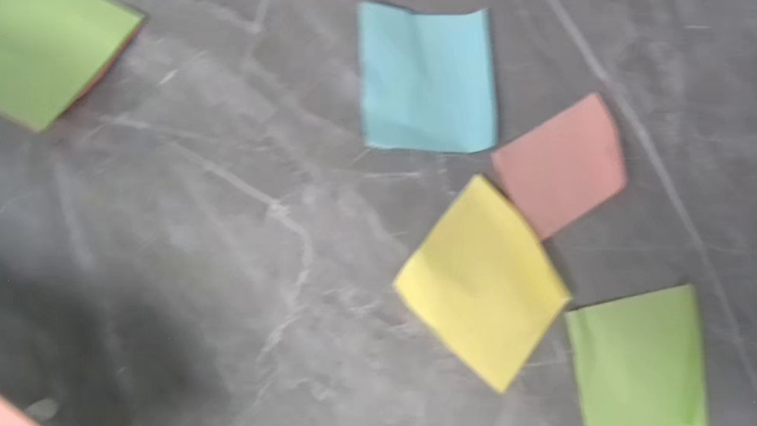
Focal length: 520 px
**In the real world, how wide is the blue page at (422, 55)?
(A) 0.072 m
(B) 0.050 m**
(A)

